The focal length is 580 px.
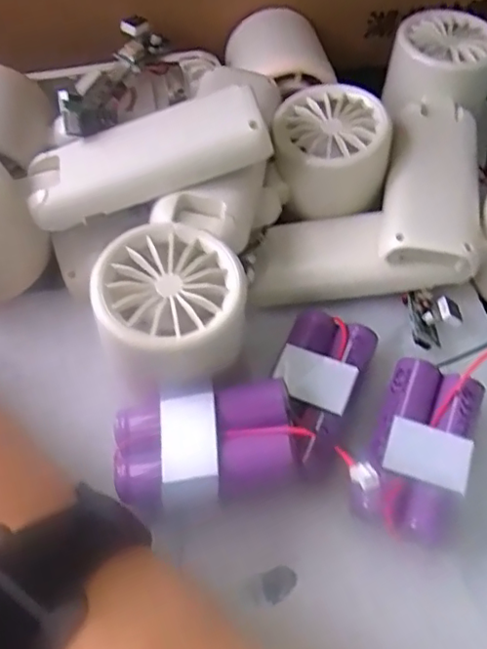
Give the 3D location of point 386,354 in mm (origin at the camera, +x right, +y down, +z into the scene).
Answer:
(63, 13, 254)

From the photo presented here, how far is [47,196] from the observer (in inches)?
9.55

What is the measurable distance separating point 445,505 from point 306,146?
6.46 inches

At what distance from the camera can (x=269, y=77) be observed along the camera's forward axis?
0.290 metres

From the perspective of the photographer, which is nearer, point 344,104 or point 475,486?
point 475,486

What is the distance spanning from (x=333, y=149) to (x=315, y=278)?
5.9cm

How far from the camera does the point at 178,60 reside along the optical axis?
313mm

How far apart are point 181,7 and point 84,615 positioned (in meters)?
0.382

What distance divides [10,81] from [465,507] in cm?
29.4

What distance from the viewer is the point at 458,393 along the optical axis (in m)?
0.224

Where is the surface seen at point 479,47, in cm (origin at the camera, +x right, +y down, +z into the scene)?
(12.5, -14.7, 30.6)

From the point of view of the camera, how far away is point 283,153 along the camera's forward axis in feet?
0.865

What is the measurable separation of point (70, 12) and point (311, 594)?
0.322 meters

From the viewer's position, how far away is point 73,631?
0.140 m

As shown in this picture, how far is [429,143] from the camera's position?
0.279m

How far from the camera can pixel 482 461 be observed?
0.724 ft

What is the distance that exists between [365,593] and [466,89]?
0.250 metres

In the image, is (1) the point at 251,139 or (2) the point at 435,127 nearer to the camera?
(1) the point at 251,139

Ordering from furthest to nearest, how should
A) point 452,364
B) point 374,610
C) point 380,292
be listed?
1. point 380,292
2. point 452,364
3. point 374,610

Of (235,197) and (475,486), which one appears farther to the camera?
(235,197)

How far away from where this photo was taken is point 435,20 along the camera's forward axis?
1.045 feet

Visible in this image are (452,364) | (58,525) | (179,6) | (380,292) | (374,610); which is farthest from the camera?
(179,6)

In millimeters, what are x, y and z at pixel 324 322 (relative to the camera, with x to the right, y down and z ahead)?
(35, -1, 246)
